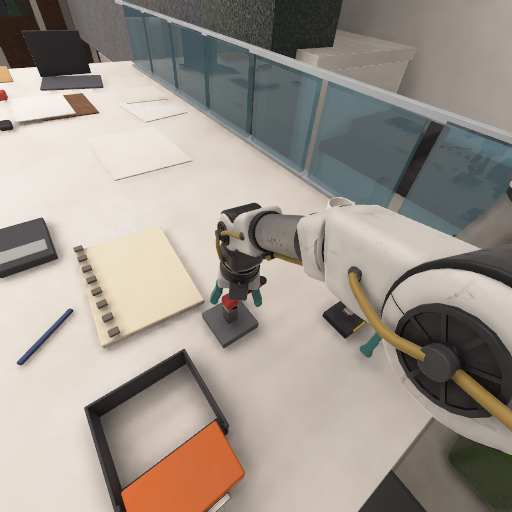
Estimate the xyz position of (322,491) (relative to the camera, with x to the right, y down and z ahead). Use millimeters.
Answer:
(101, 357, 419)

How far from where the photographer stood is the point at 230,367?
0.539 meters

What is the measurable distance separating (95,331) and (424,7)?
6.163 ft

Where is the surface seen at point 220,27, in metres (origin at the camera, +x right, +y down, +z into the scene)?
(-0.154, -0.989, 1.195)

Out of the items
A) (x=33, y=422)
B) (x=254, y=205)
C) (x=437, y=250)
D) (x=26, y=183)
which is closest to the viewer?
(x=437, y=250)

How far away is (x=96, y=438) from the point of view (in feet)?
1.314

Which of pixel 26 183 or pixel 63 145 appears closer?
pixel 26 183

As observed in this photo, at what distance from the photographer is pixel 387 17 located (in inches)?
56.24

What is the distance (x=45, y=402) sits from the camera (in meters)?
0.476

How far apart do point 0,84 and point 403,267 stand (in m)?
2.285

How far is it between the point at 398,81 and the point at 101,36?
270.2 cm

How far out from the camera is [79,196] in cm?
88.7

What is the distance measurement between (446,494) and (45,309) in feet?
4.788

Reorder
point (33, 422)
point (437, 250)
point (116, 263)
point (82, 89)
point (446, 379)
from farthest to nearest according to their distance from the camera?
point (82, 89), point (116, 263), point (33, 422), point (437, 250), point (446, 379)

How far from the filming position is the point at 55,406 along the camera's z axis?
0.473m

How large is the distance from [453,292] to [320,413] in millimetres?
455

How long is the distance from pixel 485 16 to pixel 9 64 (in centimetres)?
526.6

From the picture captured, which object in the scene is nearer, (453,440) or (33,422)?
(33,422)

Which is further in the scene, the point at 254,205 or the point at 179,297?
the point at 179,297

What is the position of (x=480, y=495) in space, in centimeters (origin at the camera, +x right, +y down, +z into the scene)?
(82.4, 87.9, 101.3)

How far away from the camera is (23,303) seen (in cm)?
60.6

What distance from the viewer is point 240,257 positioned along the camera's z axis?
0.412 metres

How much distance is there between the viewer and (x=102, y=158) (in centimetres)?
105.3
